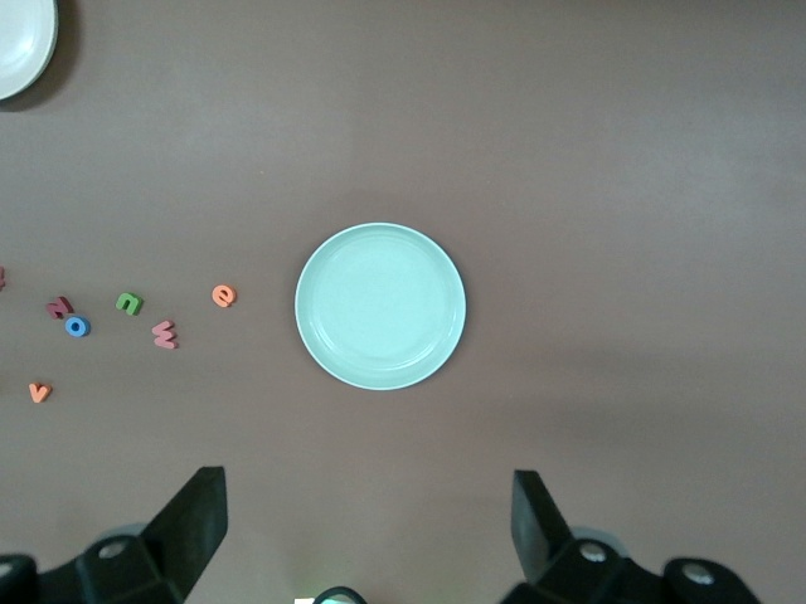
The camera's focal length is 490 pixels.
In a straight line, how far is the round mint-green plate located at (379, 307) from the fingertips (cm)?
=> 42.8
